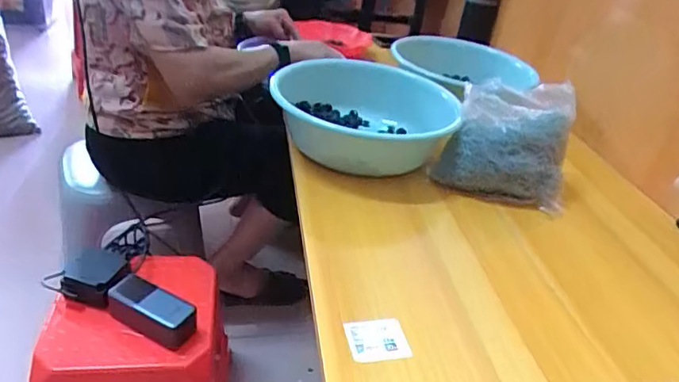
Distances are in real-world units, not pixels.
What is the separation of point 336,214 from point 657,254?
1.765ft

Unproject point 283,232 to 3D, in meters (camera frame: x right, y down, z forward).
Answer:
(-0.122, 0.091, 1.127)

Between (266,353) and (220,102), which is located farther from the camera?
(266,353)

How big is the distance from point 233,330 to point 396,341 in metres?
0.68

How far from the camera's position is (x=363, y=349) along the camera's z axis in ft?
1.65

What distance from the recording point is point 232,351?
1081mm

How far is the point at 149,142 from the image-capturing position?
89.1 centimetres

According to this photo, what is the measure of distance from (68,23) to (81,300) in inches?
60.28

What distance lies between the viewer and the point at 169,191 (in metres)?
0.97

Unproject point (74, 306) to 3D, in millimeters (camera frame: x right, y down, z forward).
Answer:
(-400, 174, 778)

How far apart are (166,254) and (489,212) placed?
0.55m

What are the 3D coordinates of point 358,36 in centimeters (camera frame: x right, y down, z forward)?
(5.7, -45.1, 150.5)

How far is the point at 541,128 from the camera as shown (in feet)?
2.53

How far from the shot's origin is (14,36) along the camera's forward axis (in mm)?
2052

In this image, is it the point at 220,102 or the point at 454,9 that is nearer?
the point at 220,102

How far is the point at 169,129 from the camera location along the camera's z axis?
0.90 meters

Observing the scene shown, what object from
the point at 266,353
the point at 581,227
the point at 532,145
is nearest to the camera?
the point at 532,145

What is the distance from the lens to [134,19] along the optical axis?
759mm

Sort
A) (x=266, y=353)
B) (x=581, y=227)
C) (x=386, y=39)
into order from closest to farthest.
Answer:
(x=581, y=227) < (x=266, y=353) < (x=386, y=39)

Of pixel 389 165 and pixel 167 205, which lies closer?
pixel 389 165

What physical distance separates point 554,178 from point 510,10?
0.96 m

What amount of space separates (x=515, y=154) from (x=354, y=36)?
0.89 meters

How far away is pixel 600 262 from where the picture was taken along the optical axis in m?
0.87
